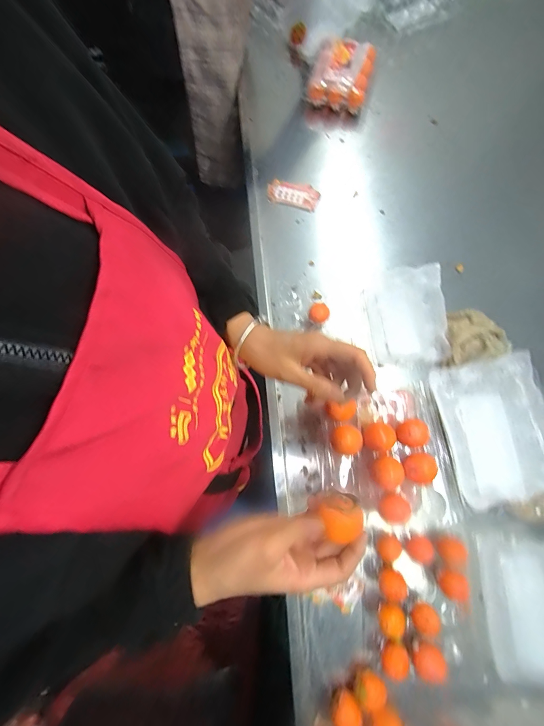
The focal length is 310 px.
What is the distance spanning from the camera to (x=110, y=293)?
18.2 cm

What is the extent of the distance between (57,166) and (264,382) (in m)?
0.43

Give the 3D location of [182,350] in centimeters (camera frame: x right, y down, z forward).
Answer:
(-7.3, -1.0, 25.8)

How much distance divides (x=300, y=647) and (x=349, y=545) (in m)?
0.26

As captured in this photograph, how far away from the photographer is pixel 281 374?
1.097 ft

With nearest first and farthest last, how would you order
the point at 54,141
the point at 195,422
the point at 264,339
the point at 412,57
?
the point at 54,141 → the point at 195,422 → the point at 264,339 → the point at 412,57

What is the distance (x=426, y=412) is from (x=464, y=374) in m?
0.08

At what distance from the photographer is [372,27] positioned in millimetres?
849

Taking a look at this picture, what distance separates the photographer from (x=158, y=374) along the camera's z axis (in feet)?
0.75

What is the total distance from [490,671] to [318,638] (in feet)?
0.87

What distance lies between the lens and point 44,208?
0.17 metres

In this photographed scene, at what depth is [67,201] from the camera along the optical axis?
0.18 metres

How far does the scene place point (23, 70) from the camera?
0.547 ft

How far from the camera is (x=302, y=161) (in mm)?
794

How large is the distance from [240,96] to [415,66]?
1.731 ft

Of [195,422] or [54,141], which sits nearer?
[54,141]

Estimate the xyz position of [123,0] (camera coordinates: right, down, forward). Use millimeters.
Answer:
(-322, -783, 679)

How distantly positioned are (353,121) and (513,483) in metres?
0.83

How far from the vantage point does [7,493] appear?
0.485 ft

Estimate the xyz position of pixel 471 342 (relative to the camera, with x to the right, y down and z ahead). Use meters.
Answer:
(0.357, -0.037, 0.560)

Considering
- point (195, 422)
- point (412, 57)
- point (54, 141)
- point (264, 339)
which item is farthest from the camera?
point (412, 57)

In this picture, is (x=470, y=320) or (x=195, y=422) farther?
(x=470, y=320)

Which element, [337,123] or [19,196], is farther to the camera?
[337,123]
